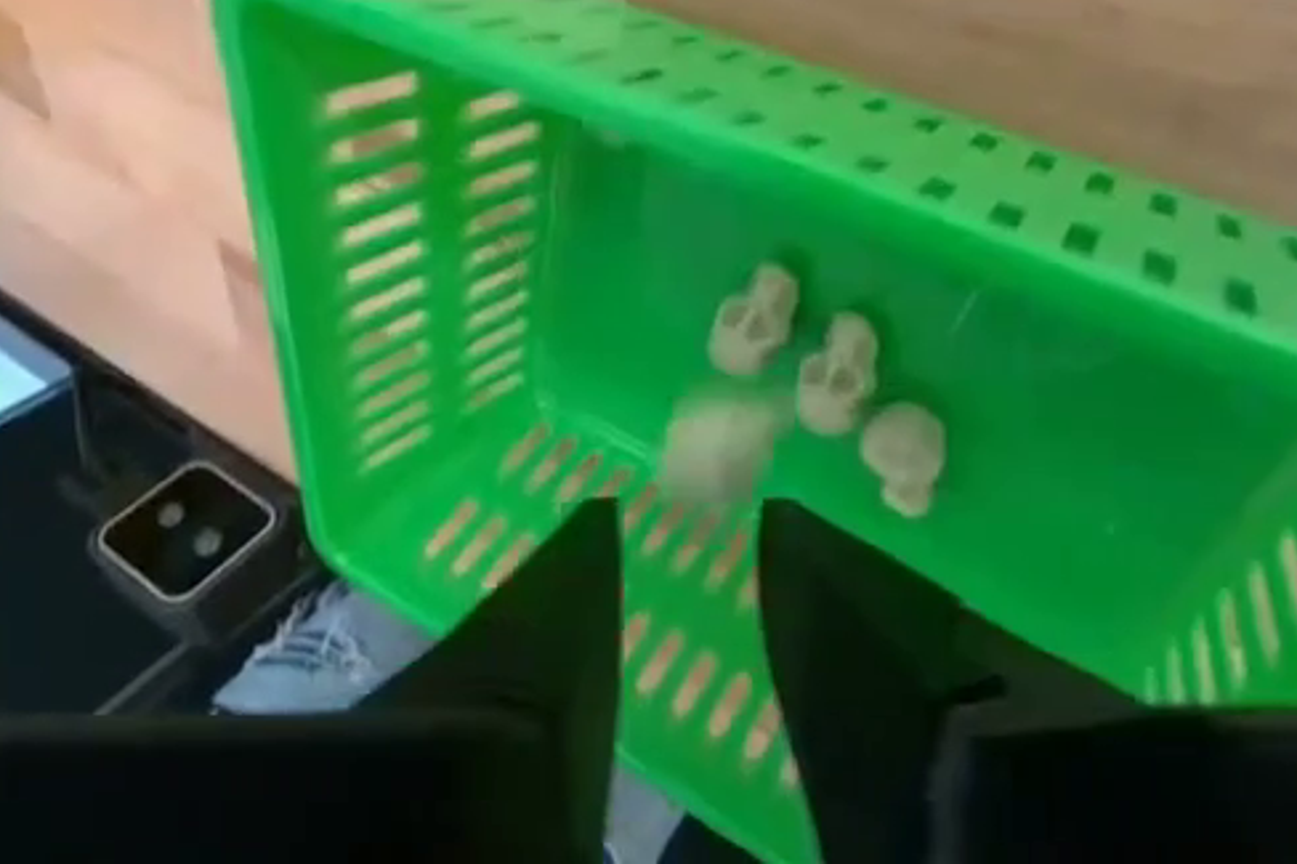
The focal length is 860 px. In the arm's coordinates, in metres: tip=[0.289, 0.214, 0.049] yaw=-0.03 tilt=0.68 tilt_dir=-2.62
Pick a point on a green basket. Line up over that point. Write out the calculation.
Green basket: at (418, 224)
Where the gripper would land: (853, 343)
Error right in the picture ≈ -0.064 m
Error up in the picture ≈ 0.014 m
Picture right, in the arm's axes = (cos(yaw), sin(yaw)) = (cos(-0.03), sin(-0.03)) = (1.000, -0.030)
Picture up, in the arm's axes = (-sin(yaw), cos(yaw)) = (0.030, 1.000)
Move = error right × picture right + error up × picture up = -0.064 × (1.000, -0.030) + 0.014 × (0.030, 1.000) = (-0.064, 0.016) m
Target = tip + move = (0.289, 0.214) + (-0.064, 0.016) = (0.225, 0.230) m
Distance to move = √((-0.064)² + 0.016²) = 0.066 m
Lined up before moving (within 0.02 m)? 0.066 ≥ 0.02, so no
